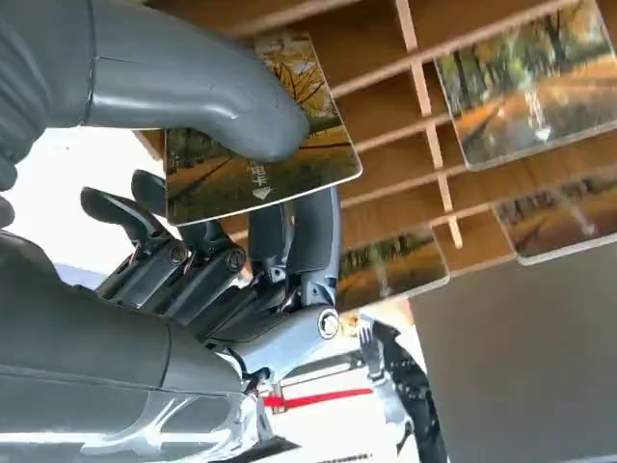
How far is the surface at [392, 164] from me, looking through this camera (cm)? Roughly 18.0 centimeters.
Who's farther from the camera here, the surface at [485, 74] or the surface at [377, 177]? The surface at [377, 177].
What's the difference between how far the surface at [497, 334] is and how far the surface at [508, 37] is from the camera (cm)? Roughly 14.2 centimeters.
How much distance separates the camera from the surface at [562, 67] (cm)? Roughly 14.1 centimeters.
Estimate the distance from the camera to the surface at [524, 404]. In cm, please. Roughly 26.1 centimeters.
